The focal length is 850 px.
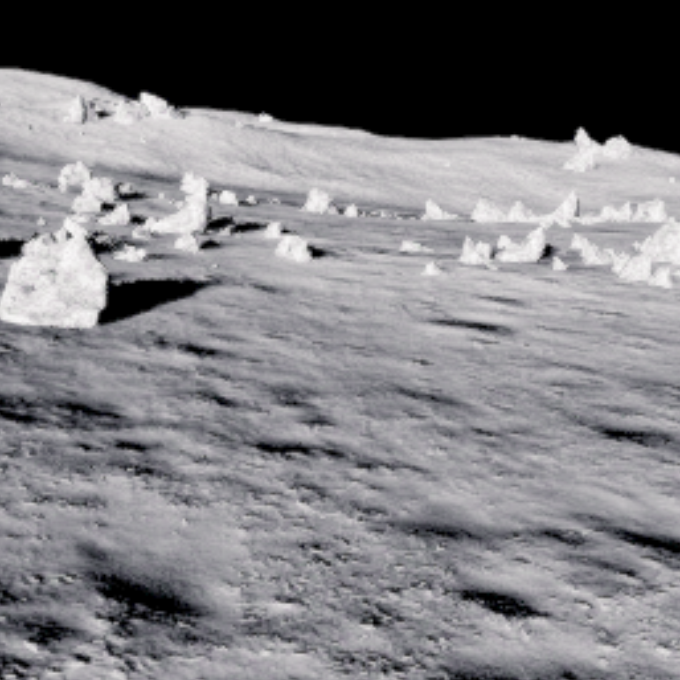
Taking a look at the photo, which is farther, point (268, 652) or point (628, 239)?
point (628, 239)

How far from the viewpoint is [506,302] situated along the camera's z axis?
17979mm

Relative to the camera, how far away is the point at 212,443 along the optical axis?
27.0ft

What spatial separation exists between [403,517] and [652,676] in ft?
8.38

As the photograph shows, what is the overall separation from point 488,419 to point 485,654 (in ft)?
16.9

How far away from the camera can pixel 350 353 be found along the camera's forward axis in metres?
12.6

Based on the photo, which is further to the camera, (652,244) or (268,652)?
(652,244)

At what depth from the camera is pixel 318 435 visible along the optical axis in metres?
8.73

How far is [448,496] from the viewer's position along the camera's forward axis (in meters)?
7.35

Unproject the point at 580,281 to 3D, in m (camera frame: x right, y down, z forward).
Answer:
(5.93, -1.30, 21.01)

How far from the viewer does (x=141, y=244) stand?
23.3 meters

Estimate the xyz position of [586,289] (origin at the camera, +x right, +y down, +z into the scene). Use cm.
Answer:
(580, -106, 2008)

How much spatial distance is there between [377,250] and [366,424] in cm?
1676

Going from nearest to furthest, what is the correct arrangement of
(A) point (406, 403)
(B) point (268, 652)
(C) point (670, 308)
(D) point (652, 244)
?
(B) point (268, 652) < (A) point (406, 403) < (C) point (670, 308) < (D) point (652, 244)

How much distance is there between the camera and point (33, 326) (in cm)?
1259

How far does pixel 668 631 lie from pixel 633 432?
475 centimetres

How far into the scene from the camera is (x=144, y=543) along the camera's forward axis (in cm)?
596

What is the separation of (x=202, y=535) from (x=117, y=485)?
3.89 ft

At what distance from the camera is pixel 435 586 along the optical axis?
5.65m

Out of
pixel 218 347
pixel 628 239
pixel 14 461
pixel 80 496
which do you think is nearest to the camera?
pixel 80 496

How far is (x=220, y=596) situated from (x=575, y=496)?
3747 mm

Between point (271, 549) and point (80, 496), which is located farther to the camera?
point (80, 496)

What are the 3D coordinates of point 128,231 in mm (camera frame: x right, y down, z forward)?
(-6135, -2941, 26223)
